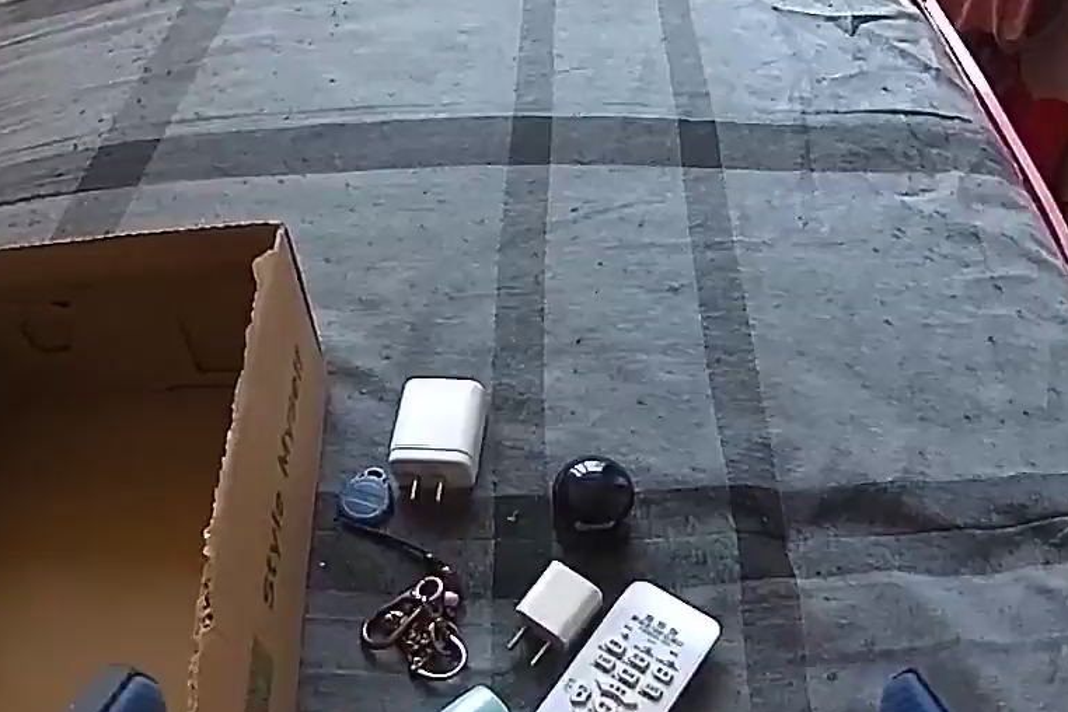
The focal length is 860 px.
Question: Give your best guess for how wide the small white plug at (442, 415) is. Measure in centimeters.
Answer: 4.5 centimeters

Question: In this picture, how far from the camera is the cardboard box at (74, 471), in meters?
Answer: 0.429 meters

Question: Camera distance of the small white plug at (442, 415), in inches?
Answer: 16.8 inches

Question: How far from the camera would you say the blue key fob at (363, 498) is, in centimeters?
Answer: 42.0 centimeters

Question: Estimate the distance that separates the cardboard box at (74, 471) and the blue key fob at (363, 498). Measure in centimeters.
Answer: 17.0 centimeters

